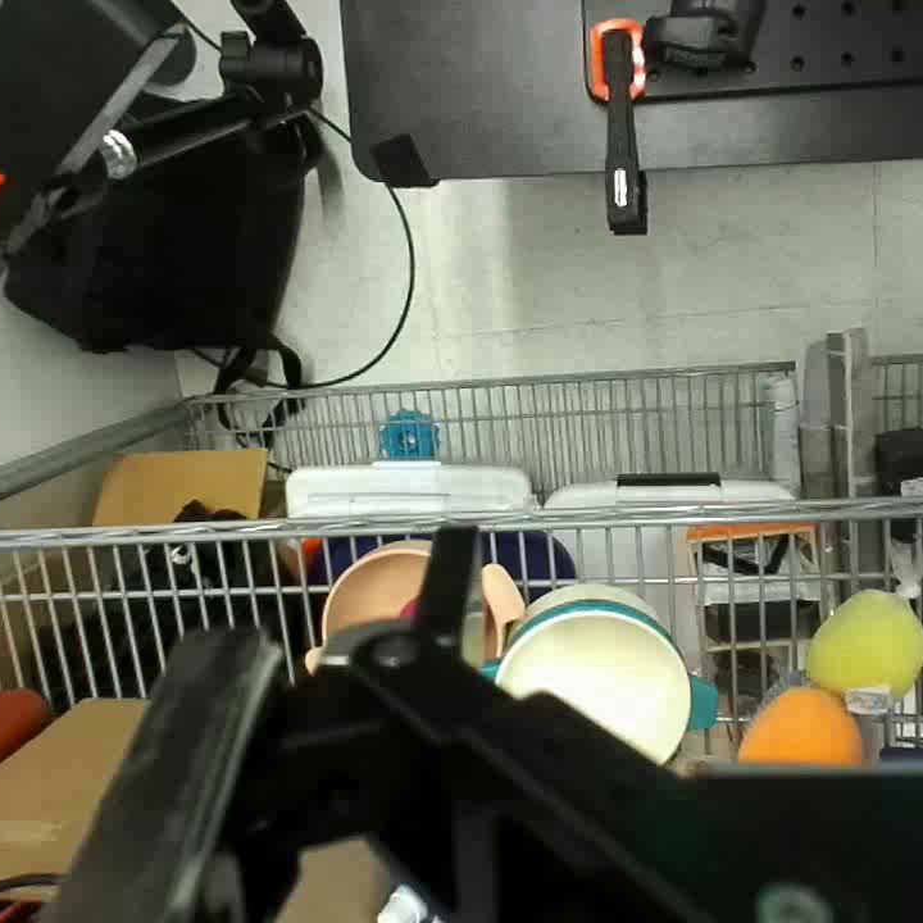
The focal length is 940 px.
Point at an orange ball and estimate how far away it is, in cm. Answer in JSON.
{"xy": [805, 732], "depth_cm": 53.6}
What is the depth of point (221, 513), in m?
1.092
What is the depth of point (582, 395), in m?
1.288
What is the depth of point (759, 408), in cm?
120.6
